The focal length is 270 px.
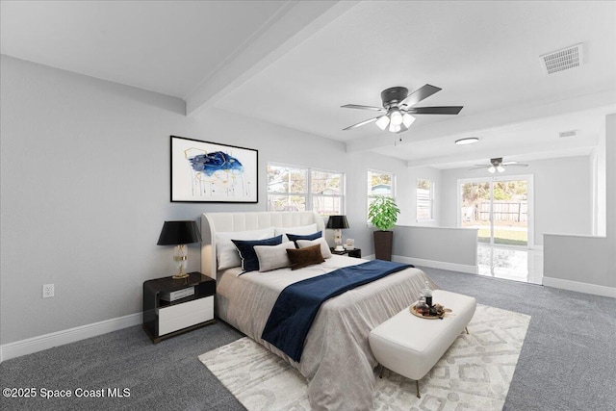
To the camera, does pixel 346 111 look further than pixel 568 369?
Yes

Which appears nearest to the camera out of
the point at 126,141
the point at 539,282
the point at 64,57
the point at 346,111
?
the point at 64,57

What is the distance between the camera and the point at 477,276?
4.98 metres

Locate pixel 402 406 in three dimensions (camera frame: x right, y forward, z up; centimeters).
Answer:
(62, 179, -132)

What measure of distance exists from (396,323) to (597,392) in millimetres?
1431

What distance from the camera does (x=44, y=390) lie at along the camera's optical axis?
2.00 meters

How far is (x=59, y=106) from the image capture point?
2.67 metres

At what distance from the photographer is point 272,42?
2068mm

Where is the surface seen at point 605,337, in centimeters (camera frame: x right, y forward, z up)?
(296, 272, -131)

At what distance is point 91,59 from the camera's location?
2527 mm

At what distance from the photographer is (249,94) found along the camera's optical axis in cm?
335

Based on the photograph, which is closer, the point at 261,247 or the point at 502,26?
the point at 502,26

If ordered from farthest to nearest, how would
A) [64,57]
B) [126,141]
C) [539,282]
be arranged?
[539,282]
[126,141]
[64,57]

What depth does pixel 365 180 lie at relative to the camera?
6168mm

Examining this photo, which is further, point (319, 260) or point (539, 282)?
point (539, 282)

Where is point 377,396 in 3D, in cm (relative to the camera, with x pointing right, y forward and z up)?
(48, 189, -131)

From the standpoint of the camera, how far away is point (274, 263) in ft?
10.3

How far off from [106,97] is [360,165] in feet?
15.0

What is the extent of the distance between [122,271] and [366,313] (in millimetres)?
2629

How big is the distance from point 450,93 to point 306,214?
267 cm

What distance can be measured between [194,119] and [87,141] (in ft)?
3.86

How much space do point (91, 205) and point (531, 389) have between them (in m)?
4.15

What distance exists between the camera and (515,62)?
8.51 feet
